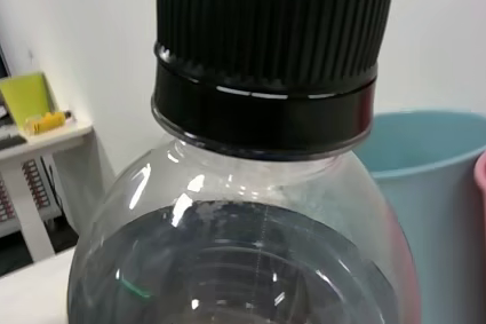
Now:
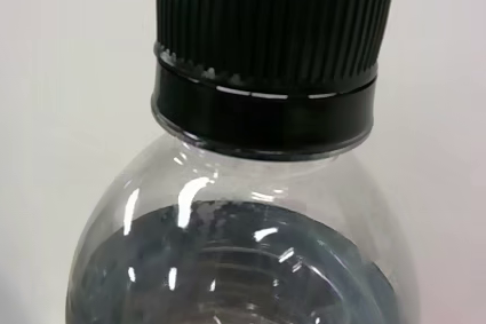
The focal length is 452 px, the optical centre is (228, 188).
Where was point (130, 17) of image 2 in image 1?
out of view
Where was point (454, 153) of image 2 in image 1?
out of view
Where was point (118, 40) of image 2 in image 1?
out of view
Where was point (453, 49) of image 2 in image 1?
out of view
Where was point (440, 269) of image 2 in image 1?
out of view
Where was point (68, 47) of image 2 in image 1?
out of view
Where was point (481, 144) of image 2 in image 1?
out of view
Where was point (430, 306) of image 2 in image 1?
out of view
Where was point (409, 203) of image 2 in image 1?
out of view
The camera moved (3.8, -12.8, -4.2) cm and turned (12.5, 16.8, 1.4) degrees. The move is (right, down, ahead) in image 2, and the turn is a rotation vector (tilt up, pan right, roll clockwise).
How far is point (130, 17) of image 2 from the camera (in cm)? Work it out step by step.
In image 1: out of view, so can't triangulate
Depth ≈ 49.7 cm
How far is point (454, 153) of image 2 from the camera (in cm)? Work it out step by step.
In image 1: out of view, so can't triangulate
Depth ≈ 31.0 cm
